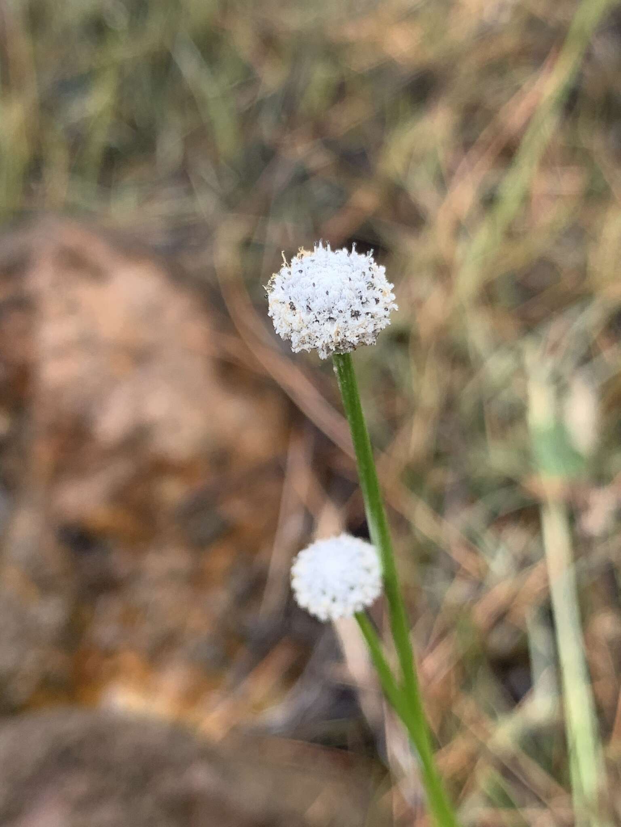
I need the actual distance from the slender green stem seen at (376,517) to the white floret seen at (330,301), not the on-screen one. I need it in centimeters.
2.2 centimeters
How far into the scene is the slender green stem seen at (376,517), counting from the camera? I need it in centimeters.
10.4 centimeters
